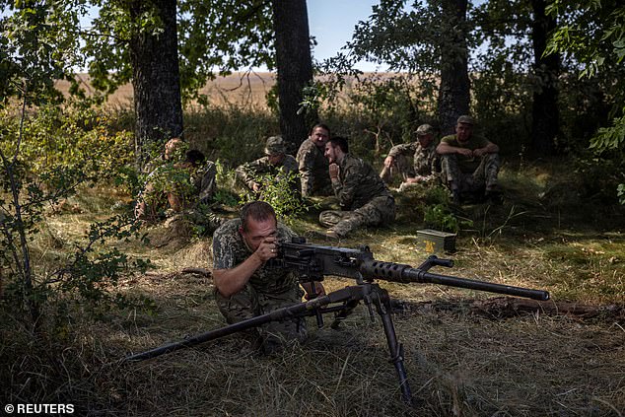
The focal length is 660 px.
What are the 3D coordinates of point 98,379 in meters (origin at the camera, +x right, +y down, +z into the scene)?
(-1.30, 1.03, 4.02)

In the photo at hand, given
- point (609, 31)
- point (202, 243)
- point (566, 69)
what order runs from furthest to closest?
point (566, 69)
point (202, 243)
point (609, 31)

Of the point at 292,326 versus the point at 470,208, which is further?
the point at 470,208

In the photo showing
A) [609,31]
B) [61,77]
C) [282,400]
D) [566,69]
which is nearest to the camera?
[282,400]

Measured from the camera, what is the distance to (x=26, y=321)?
4152mm

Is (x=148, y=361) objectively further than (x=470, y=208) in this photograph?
No

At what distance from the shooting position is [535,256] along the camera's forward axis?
8016 millimetres

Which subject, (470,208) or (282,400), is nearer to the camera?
(282,400)

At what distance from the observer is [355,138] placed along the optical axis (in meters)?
14.7

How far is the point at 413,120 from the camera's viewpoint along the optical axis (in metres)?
14.6

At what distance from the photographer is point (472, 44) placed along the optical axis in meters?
9.84

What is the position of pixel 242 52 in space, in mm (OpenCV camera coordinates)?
(-1682, -3718, 15836)

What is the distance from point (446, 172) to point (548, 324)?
16.4 feet

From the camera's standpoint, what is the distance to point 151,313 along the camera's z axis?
15.3ft

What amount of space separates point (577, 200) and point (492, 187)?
1.46 m

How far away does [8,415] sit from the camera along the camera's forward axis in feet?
12.0

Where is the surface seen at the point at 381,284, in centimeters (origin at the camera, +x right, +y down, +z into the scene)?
(75, 82, 712)

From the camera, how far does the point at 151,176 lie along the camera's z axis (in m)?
6.42

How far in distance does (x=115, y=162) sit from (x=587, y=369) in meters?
7.53

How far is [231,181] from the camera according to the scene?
11.1m

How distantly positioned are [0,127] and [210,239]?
3.60 metres

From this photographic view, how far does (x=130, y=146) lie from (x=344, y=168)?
3304 mm

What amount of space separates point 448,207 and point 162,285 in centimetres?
460
